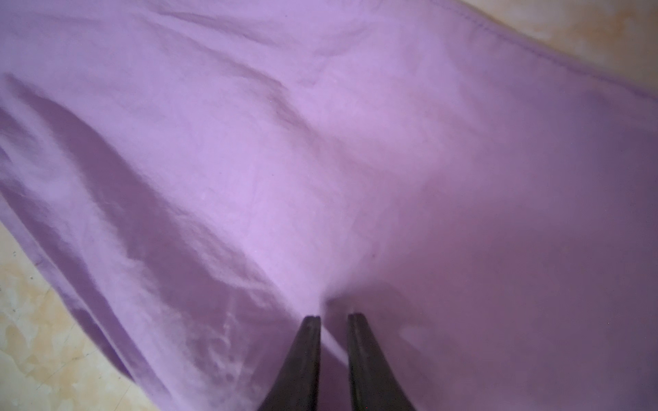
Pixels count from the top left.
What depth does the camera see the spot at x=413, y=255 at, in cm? It's about 10.2 cm away.
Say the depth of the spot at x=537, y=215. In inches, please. Somewhere near 3.6 in.
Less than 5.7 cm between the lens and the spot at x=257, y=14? No
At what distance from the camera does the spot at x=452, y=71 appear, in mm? Approximately 98 mm.
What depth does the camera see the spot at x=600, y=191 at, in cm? The depth is 8.7 cm.
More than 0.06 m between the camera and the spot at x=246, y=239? Yes
